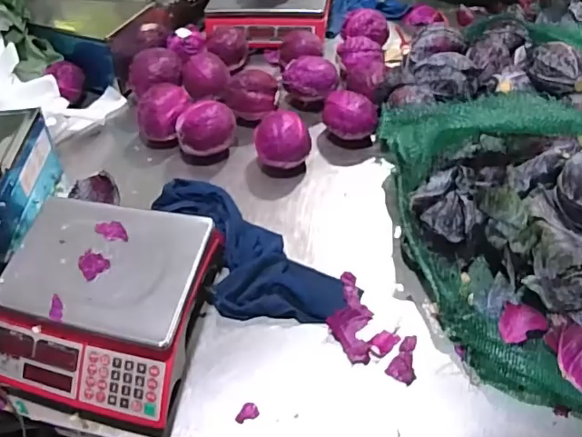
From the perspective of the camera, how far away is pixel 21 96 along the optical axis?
3.295ft

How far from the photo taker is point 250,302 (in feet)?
2.675

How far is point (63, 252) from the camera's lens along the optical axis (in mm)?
771

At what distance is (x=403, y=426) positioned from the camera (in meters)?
0.687

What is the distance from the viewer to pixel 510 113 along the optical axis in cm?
79.4

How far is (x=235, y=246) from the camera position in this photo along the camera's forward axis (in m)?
0.867

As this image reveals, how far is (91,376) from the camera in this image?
0.689 m
